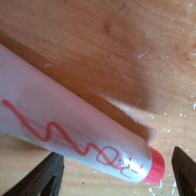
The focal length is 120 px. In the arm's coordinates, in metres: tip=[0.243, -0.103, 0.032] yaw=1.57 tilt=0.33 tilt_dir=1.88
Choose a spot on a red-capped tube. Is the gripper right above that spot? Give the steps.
Red-capped tube: pixel (36, 101)
Where the gripper would land: (116, 153)
Error right in the image ≈ -0.043 m
Error up in the image ≈ 0.053 m
Image right, in the arm's axes = (cos(yaw), sin(yaw)) = (cos(1.57), sin(1.57)) = (0.001, 1.000)
Image up, in the arm's axes = (-sin(yaw), cos(yaw)) = (-1.000, 0.001)
Move = error right × image right + error up × image up = -0.043 × (0.001, 1.000) + 0.053 × (-1.000, 0.001) = (-0.053, -0.043) m
New position = tip + move = (0.243, -0.103) + (-0.053, -0.043) = (0.190, -0.146) m
Distance to move = √((-0.053)² + (-0.043)²) = 0.068 m
Lined up (within 0.02 m)? 0.068 ≥ 0.02, so no
